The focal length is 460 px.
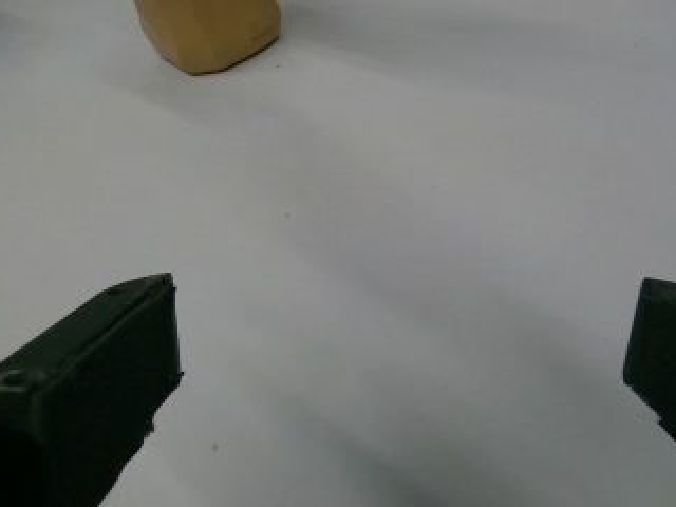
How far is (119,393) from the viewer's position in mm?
72

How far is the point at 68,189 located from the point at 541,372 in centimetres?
23.1

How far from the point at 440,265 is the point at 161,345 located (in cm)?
11.5

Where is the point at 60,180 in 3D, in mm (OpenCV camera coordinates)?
(-142, -37, 239)

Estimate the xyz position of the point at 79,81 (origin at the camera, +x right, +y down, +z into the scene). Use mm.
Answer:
(-167, -112, 302)

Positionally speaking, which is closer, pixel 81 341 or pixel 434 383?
pixel 81 341

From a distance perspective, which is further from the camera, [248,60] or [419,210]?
[248,60]

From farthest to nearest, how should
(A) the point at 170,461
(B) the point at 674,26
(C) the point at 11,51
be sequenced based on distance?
(C) the point at 11,51 > (B) the point at 674,26 > (A) the point at 170,461

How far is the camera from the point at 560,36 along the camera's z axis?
0.859ft

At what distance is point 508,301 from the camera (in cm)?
15.9

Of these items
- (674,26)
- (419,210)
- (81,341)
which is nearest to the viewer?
(81,341)

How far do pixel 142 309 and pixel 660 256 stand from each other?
17.0cm

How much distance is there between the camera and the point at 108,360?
69 mm

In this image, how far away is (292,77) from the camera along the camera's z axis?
0.271 metres

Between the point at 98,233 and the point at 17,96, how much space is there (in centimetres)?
16.1

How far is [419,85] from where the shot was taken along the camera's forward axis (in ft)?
0.816

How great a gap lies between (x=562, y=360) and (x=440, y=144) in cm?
11.5

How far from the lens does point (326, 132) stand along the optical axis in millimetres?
234

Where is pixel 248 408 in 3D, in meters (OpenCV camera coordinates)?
(-0.029, 0.050, 0.149)

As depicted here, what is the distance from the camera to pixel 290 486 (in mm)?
133

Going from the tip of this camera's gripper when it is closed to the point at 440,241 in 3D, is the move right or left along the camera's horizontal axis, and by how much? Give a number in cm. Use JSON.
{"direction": "right", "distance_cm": 2.8}

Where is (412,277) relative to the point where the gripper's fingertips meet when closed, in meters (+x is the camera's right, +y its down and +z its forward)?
(0.015, 0.003, 0.059)

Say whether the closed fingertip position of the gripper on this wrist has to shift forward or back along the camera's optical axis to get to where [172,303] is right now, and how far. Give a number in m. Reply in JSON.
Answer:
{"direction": "back", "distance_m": 0.024}

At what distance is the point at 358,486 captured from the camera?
130 millimetres

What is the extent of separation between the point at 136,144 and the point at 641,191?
0.798 ft

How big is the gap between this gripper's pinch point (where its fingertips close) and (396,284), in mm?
60

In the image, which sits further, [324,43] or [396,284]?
[324,43]
